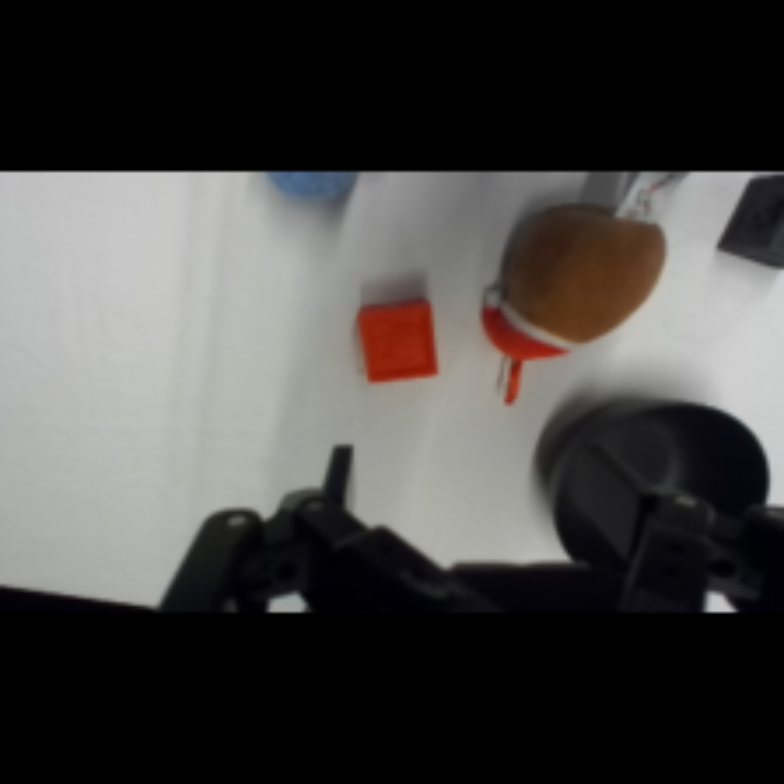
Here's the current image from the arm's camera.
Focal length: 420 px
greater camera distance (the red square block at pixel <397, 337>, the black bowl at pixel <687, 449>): black bowl
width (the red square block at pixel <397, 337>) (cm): 5
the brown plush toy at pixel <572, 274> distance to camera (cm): 28
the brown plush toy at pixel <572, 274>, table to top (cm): 8
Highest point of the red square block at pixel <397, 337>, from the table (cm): 5
